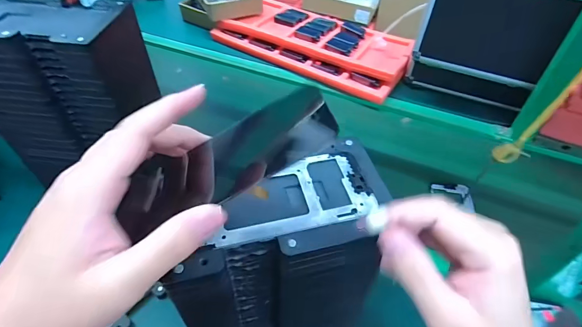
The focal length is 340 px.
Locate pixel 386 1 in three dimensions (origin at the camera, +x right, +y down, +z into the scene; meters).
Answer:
(0.484, -0.819, 1.680)

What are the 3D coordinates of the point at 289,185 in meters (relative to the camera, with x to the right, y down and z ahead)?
(-0.001, 0.020, 0.303)

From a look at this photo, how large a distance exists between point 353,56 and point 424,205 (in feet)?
2.470

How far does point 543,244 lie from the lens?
21.21 inches

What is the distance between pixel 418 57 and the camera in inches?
30.82

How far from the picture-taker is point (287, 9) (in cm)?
108.5

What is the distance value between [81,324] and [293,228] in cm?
14.8

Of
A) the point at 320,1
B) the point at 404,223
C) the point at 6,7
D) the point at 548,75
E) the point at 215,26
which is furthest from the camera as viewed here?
the point at 320,1

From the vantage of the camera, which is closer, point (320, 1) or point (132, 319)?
point (132, 319)

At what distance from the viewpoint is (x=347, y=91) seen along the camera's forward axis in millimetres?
866

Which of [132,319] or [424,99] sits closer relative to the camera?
[132,319]

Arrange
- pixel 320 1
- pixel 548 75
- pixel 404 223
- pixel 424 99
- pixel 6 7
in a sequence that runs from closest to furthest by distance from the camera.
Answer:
pixel 404 223
pixel 6 7
pixel 548 75
pixel 424 99
pixel 320 1

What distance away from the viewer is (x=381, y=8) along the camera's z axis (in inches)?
67.41

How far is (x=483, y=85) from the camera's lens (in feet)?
2.590

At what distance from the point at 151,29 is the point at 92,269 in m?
1.313

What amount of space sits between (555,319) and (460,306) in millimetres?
364

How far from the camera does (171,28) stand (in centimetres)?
128.9

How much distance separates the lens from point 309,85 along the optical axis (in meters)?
0.901

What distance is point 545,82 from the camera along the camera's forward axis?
650 millimetres

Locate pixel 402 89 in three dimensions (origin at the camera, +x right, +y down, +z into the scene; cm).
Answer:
(29.9, -19.7, 88.9)

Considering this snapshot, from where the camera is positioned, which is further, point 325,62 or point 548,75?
point 325,62

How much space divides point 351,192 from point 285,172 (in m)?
0.062
